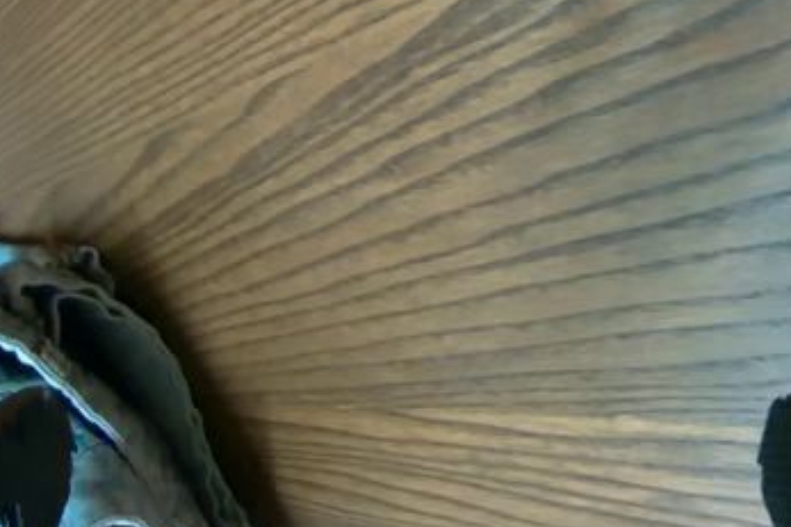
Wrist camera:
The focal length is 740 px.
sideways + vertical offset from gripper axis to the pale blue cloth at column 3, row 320 left by 0.169 meters and down by 0.113 meters
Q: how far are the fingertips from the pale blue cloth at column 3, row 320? 0.266 meters
